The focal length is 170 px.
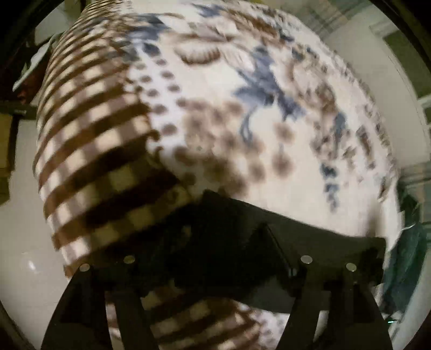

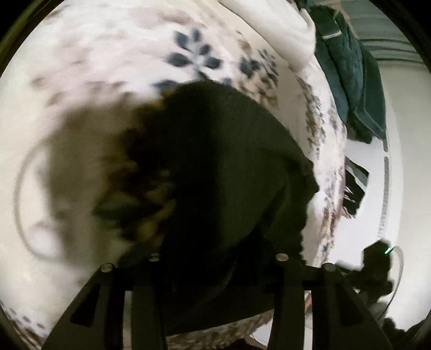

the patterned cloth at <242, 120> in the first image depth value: 15.0 centimeters
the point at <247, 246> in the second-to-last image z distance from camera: 12.0 centimeters
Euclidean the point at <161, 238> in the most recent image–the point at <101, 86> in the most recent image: 12.5 centimeters
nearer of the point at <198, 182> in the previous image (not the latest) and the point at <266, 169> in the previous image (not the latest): the point at <198, 182> in the previous image (not the latest)
